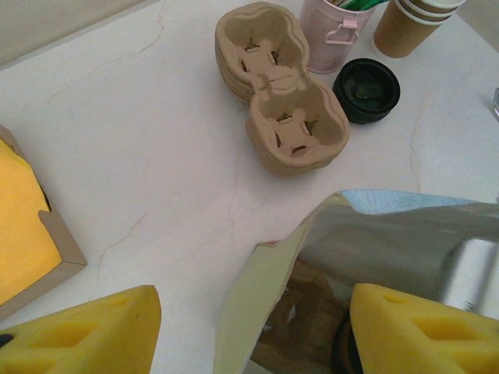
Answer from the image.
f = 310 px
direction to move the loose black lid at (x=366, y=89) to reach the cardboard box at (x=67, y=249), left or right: left
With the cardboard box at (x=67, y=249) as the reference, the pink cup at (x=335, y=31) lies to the right in the picture.
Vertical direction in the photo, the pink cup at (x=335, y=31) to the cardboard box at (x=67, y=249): down.
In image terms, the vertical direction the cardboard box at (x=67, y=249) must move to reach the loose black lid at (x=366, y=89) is up.
